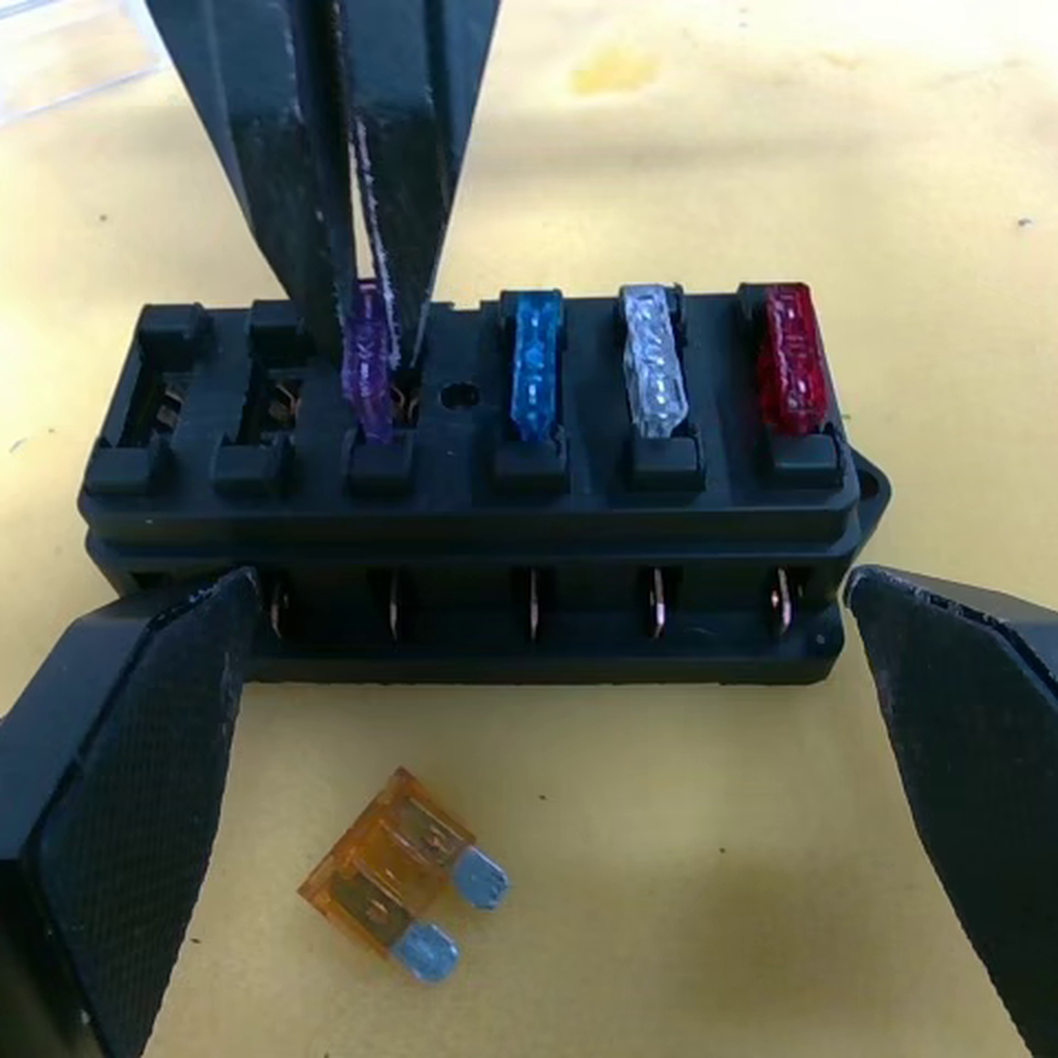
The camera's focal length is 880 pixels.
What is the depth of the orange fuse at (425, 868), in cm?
10.0
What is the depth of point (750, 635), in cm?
10.7
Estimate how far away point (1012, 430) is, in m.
0.132
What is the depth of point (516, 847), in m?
0.105
